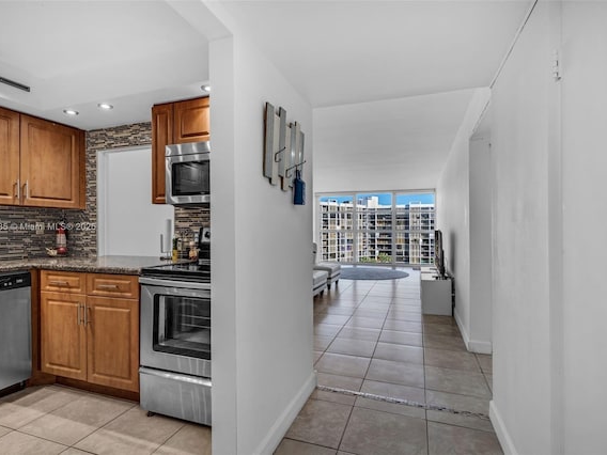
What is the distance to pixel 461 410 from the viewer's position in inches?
90.9

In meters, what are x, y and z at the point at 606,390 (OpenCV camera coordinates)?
(0.83, 0.44, 0.94)

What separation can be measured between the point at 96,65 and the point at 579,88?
2.80 m

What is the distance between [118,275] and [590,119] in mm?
2600

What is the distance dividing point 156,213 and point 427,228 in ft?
28.7

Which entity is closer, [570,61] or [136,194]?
[570,61]

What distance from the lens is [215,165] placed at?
1601 mm

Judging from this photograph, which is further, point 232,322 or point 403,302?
point 403,302

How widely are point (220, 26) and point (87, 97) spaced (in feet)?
5.63

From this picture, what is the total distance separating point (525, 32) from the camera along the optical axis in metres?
1.54

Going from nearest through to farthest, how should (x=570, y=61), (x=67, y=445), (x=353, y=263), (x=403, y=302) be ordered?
1. (x=570, y=61)
2. (x=67, y=445)
3. (x=403, y=302)
4. (x=353, y=263)

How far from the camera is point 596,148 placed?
98 cm

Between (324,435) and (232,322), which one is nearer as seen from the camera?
(232,322)

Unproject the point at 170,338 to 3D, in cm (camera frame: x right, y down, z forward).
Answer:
(-88, 73, 226)

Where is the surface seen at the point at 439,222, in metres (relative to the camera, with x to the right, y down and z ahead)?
(3.21, -0.11, 8.10)

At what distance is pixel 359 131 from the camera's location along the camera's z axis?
4274 mm

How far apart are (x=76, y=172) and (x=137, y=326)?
193 cm

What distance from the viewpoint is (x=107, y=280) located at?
240 cm

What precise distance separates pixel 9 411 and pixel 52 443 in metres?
0.64

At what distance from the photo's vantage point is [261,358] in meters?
1.81

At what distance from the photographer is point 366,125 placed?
4013 mm

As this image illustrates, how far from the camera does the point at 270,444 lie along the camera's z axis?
1869 millimetres

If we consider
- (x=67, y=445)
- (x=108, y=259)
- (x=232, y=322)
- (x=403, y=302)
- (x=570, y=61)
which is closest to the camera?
(x=570, y=61)
